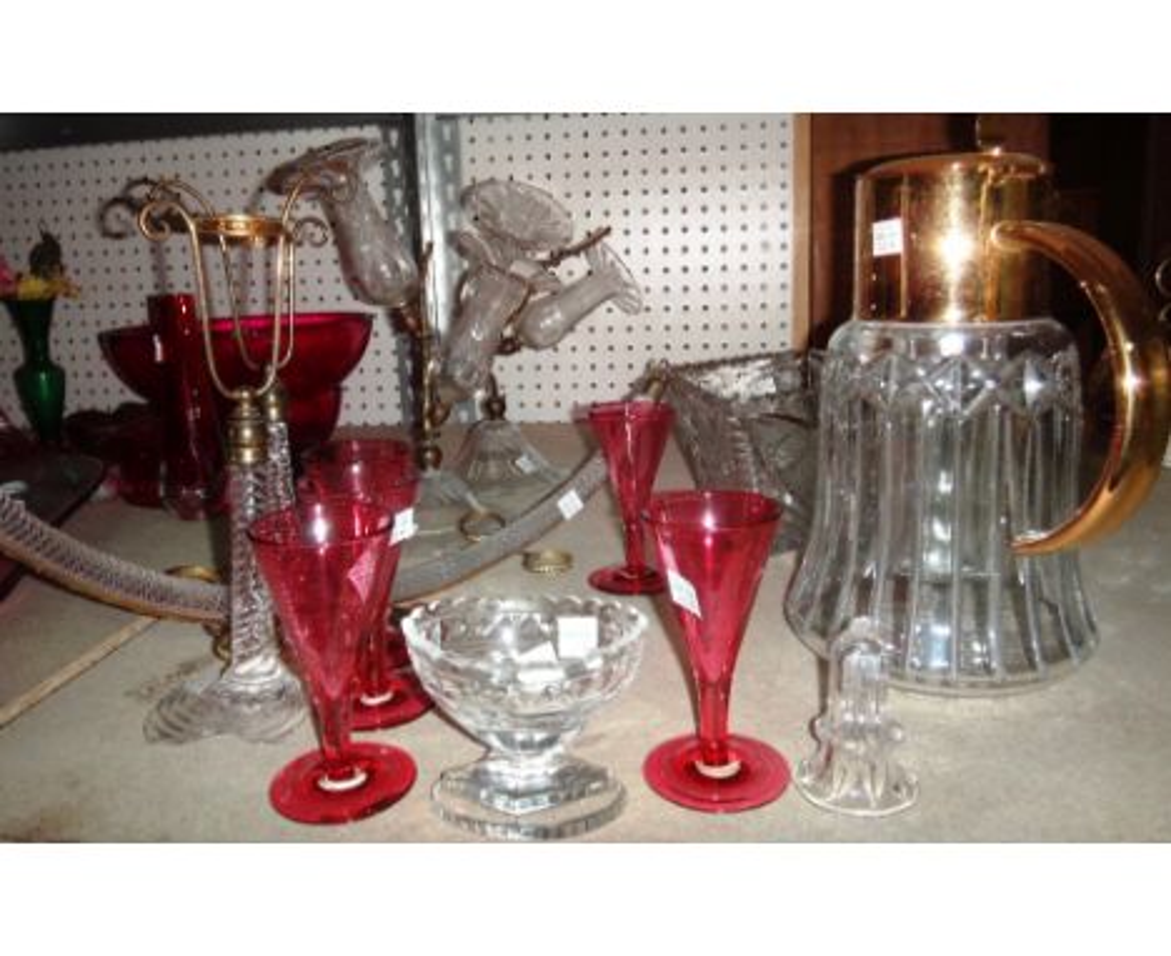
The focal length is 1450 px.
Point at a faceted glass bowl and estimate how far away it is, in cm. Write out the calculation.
Location: (526, 706)
Edge pixels: (521, 599), (531, 839)
Apparent size = sqrt((531 - 521)^2 + (839 - 599)^2) = 240 px
Physical size: about 10.1 cm
Distance = focal length * physical size / apparent size = 1450 * 10.1 / 240 = 61.0 cm
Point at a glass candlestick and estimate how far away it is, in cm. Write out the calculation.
Location: (251, 626)
Edge pixels: (228, 732), (256, 404)
Apparent size = sqrt((256 - 228)^2 + (732 - 404)^2) = 329 px
Physical size: about 15.7 cm
Distance = focal length * physical size / apparent size = 1450 * 15.7 / 329 = 69.2 cm
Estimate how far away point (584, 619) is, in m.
0.67
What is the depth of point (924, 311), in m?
0.68
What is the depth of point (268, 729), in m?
0.67
